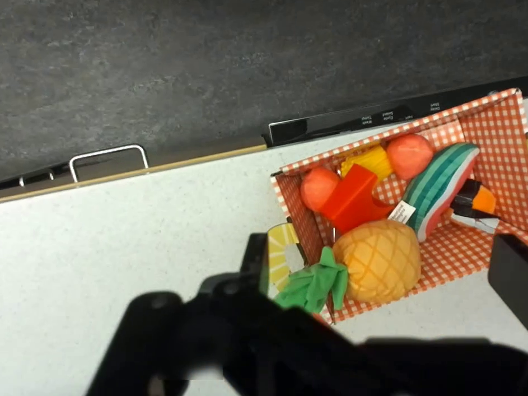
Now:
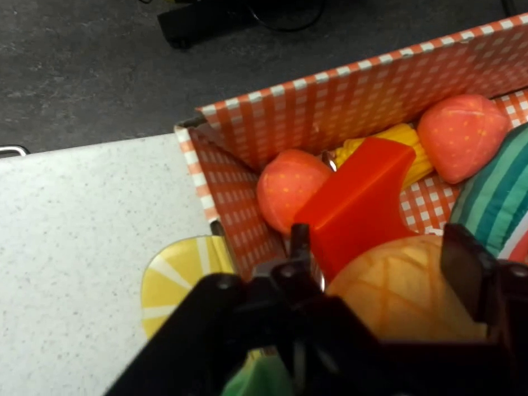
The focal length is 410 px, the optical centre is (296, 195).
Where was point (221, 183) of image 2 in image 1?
[288, 195]
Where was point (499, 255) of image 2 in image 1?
[423, 219]
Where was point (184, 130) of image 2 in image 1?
[273, 177]
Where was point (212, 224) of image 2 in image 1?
[287, 218]
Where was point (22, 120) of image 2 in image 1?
[63, 67]
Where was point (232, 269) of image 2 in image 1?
[297, 239]
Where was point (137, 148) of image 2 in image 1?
[230, 161]
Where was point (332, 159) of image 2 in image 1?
[339, 169]
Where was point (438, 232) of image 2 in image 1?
[397, 203]
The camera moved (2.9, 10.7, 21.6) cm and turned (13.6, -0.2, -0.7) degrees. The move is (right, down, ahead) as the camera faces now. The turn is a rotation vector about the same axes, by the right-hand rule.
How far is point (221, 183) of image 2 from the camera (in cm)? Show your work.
Match in image 1: (288, 195)
Lens distortion: small
Without the rotation = (288, 195) rotated by (-13.6, 0.2, 0.7) degrees = (289, 294)
Disparity in y = 294 - 183 = 111 px
Pixels from centre = 294 - 195 = 99 px
Depth = (focal length × move down - pixels from centre × move ahead) / disparity = (410 × 10.7 - 99 × 21.6) / 111 = (4387 - 2138.4) / 111 = 2248.6 / 111 = 20.3 cm
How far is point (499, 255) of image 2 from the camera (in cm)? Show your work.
Match in image 1: (423, 219)
Lens distortion: small
Without the rotation = (423, 219) rotated by (-13.6, 0.2, 0.7) degrees = (429, 322)
Disparity in x = 429 - 499 = -70 px
Pixels from centre = 429 - 296 = 133 px
Depth = (focal length × move right - pixels from centre × move ahead) / disparity = (410 × 2.9 - 133 × 21.6) / (-70) = (1189 - 2872.8) / (-70) = -1683.8 / (-70) = 24.1 cm
